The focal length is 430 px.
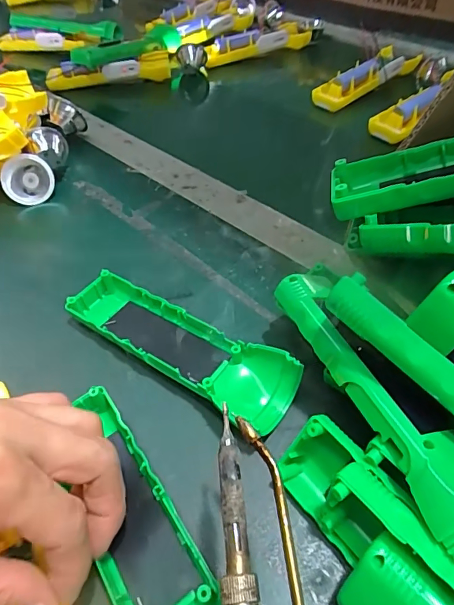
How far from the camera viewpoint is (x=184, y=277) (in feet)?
1.114

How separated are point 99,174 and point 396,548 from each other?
40.0 centimetres

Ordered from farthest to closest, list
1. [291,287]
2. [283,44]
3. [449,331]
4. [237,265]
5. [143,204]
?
1. [283,44]
2. [143,204]
3. [237,265]
4. [291,287]
5. [449,331]

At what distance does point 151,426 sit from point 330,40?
26.38 inches

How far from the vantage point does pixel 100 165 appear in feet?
1.460

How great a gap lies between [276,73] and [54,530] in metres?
0.678

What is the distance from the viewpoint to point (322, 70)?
0.682 metres

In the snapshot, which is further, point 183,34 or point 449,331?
point 183,34

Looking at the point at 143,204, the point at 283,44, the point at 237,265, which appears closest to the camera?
the point at 237,265

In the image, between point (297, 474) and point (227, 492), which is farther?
point (297, 474)

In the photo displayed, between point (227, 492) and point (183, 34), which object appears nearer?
point (227, 492)

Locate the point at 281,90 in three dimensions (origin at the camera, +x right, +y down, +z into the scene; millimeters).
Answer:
(86, -334, 675)

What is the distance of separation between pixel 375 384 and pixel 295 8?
0.827 m

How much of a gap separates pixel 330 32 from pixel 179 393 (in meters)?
0.653

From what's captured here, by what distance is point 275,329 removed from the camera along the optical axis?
30.4cm

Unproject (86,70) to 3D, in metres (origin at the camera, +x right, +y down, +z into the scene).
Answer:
(-0.180, -0.299, 0.553)

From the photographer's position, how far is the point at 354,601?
0.587ft

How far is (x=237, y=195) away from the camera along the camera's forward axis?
15.88 inches

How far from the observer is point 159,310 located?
0.301m

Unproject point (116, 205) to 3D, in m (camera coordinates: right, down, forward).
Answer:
(-0.102, -0.090, 0.399)

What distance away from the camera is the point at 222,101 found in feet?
2.162

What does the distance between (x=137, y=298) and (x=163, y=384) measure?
2.77 inches

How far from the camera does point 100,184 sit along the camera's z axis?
16.72 inches
